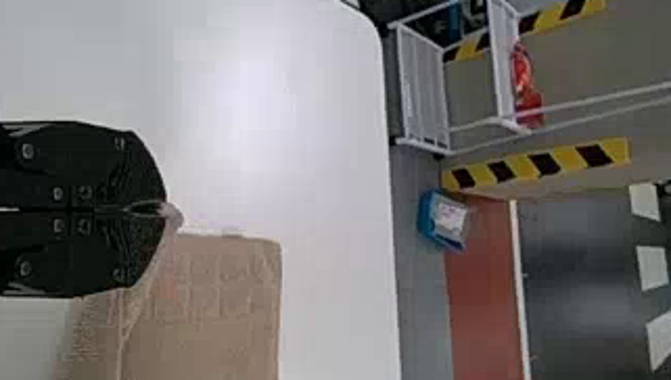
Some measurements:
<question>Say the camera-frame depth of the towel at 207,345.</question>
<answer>35.4 centimeters.</answer>
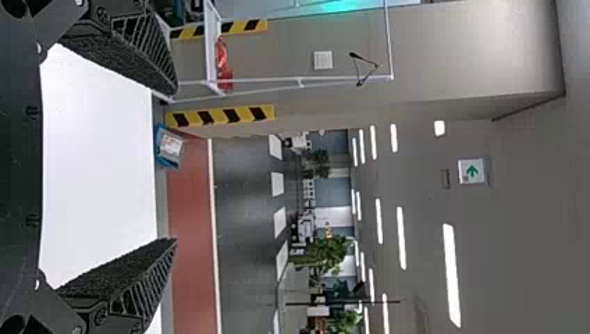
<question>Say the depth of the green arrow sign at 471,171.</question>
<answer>282.4 centimeters.</answer>
